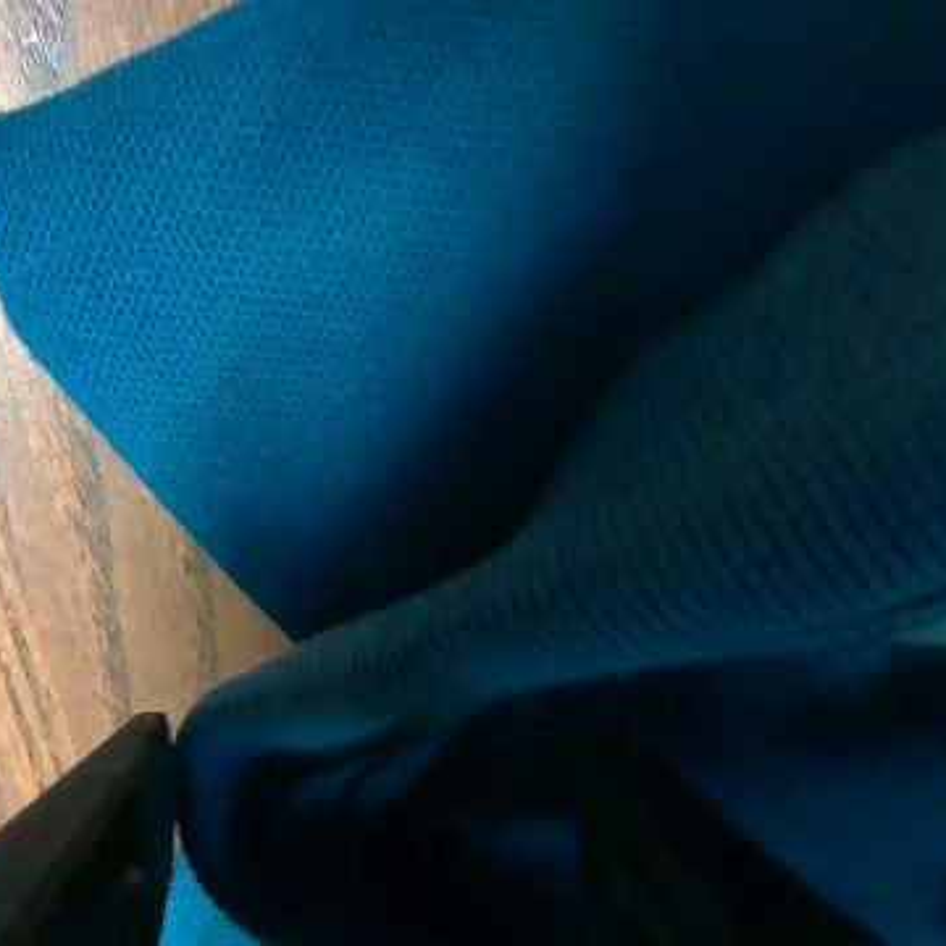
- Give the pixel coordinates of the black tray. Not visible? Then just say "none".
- none
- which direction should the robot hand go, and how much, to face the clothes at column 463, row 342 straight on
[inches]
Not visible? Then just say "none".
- right 0.4 inches, up 1.8 inches
